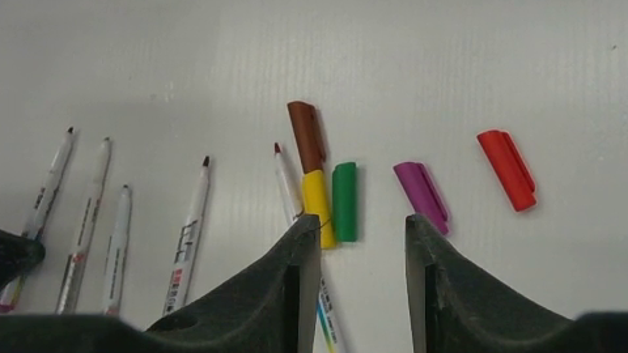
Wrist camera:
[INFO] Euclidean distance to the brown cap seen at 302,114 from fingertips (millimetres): 146
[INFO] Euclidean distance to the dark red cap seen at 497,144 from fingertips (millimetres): 121
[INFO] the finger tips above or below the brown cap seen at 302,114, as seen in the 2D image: below
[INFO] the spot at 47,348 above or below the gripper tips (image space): below
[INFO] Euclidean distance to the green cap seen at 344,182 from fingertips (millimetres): 122
